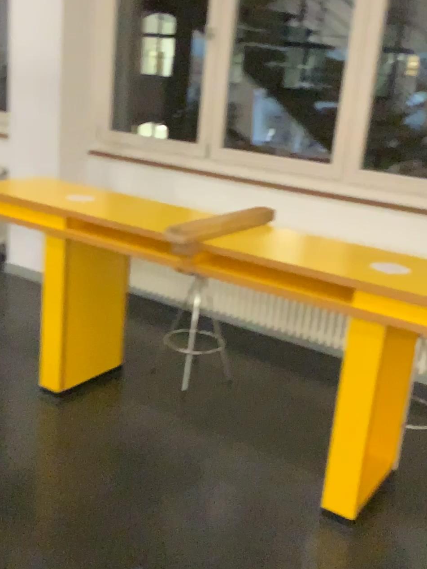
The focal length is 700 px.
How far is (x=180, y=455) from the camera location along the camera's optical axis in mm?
2824

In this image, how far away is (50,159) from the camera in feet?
15.0

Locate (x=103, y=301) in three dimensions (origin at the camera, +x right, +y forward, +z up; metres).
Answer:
(-0.52, 3.30, -0.08)

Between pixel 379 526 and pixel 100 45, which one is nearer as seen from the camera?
pixel 379 526

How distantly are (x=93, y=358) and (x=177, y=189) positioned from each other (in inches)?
58.6

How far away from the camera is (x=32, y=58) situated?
174 inches

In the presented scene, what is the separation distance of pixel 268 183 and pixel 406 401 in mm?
1498

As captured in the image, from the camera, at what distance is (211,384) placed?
3.49 metres

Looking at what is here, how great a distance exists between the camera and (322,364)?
151 inches

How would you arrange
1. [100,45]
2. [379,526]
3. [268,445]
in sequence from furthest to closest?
[100,45]
[268,445]
[379,526]

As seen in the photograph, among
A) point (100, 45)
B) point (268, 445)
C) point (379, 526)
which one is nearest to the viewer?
point (379, 526)

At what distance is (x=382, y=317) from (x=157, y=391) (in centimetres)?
142

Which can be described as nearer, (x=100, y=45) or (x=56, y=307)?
(x=56, y=307)

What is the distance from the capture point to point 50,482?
255cm

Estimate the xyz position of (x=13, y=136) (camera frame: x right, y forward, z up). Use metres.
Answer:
(-1.33, 4.62, 0.98)

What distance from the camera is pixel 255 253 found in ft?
8.46

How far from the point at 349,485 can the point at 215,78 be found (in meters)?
2.61

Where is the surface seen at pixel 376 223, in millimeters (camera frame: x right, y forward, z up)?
(868, 3770, 325)

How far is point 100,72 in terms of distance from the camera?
179 inches

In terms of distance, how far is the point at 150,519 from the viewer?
2.41m

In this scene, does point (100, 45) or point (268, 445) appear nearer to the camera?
point (268, 445)

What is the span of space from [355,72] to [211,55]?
92 centimetres

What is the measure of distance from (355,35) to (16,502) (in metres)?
2.79
